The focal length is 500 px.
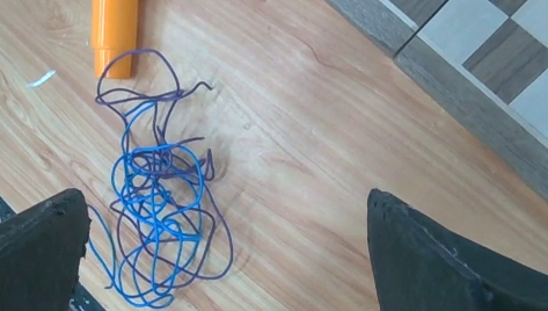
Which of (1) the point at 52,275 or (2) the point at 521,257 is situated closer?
(1) the point at 52,275

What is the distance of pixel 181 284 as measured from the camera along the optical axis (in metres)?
0.341

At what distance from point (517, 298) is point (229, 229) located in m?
0.275

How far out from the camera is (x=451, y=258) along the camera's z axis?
9.4 centimetres

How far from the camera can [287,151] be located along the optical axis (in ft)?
1.051

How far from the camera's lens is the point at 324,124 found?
31.0 centimetres

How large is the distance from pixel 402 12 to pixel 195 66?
0.145 meters

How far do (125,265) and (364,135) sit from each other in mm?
204

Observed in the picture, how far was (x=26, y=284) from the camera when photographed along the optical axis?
10.6 cm

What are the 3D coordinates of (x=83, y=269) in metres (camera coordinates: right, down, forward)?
(-0.152, 0.091, 0.388)

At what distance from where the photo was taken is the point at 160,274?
361 millimetres

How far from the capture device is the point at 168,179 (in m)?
0.354

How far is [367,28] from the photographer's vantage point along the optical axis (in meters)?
0.273

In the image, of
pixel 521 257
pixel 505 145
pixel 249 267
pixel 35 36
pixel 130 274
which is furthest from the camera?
pixel 35 36

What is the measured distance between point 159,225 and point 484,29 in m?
0.232

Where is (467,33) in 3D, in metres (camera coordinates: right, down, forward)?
(0.097, -0.062, 0.255)

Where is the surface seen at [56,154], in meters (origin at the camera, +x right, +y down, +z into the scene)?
(-0.178, 0.000, 0.394)

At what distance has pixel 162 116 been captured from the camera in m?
0.354

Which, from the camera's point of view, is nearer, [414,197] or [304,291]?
[414,197]

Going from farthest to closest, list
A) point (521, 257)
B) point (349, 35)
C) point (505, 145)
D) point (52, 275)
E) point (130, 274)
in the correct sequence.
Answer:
point (130, 274) > point (349, 35) > point (521, 257) > point (505, 145) > point (52, 275)

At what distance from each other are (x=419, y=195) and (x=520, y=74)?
0.277ft

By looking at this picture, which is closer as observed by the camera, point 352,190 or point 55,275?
point 55,275
